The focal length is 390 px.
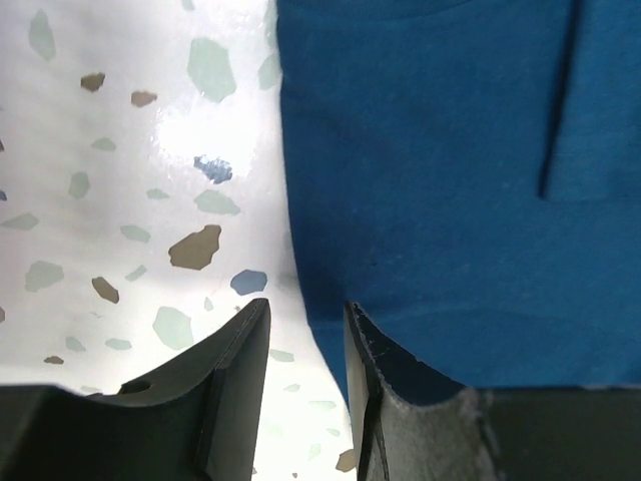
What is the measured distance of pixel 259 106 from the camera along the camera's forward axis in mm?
134

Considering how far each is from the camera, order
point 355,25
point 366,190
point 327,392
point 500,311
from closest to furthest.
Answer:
point 355,25 → point 366,190 → point 500,311 → point 327,392

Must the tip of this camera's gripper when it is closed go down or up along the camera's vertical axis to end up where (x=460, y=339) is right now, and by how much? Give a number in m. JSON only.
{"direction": "down", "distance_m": 0.019}

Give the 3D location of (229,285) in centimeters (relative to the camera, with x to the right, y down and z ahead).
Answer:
(-4.1, 1.7, 16.5)

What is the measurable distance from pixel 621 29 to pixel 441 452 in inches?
5.59

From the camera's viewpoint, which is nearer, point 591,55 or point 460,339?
point 591,55

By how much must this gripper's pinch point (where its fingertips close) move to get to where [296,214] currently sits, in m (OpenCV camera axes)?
(-0.003, -0.035, 0.002)

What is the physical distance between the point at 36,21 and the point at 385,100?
11.3 centimetres

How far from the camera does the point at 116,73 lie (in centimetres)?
12.8

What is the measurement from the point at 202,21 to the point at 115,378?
0.163 meters

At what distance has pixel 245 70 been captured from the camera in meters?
0.128

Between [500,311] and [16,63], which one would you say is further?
[500,311]

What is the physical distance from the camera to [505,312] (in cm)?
17.1

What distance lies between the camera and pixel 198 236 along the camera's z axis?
6.10 inches

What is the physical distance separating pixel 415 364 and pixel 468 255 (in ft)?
0.271

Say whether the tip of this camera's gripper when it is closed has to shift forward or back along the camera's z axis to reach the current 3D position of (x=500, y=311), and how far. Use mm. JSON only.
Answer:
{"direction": "forward", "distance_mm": 22}

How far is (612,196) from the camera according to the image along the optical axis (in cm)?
14.5

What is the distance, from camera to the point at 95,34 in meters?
0.123

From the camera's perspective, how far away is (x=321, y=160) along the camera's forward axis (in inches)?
5.55

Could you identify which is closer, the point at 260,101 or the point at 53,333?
the point at 260,101

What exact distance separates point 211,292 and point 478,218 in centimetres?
11.3

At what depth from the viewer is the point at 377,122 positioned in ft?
0.443

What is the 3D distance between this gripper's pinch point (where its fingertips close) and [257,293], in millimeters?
28

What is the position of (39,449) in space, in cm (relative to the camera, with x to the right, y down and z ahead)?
(-2.4, 1.7, 3.3)

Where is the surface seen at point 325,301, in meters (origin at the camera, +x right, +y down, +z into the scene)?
(-0.001, 0.025, 0.168)

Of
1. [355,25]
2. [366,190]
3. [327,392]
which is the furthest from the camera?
[327,392]

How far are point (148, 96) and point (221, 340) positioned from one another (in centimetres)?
8.8
